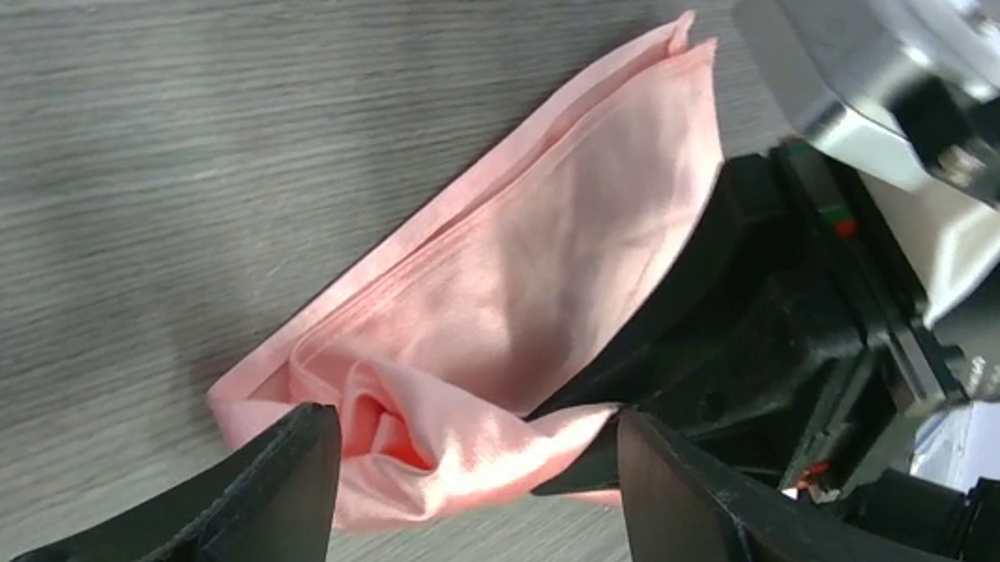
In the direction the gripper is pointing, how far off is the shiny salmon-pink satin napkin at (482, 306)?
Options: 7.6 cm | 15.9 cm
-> 7.6 cm
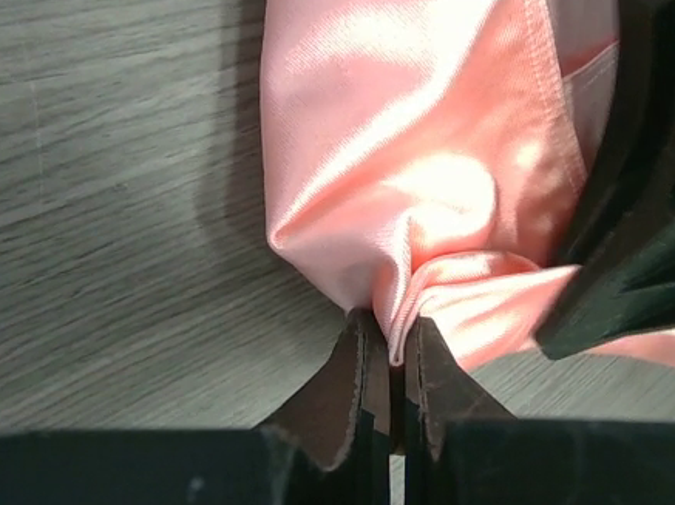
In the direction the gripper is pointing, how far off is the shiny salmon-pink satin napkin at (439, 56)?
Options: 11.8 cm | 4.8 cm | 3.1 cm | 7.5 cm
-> 4.8 cm
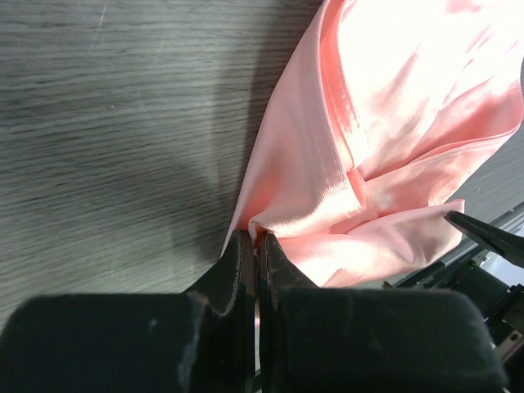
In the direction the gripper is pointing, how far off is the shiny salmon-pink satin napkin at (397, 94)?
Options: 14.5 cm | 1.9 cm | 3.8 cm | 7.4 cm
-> 7.4 cm
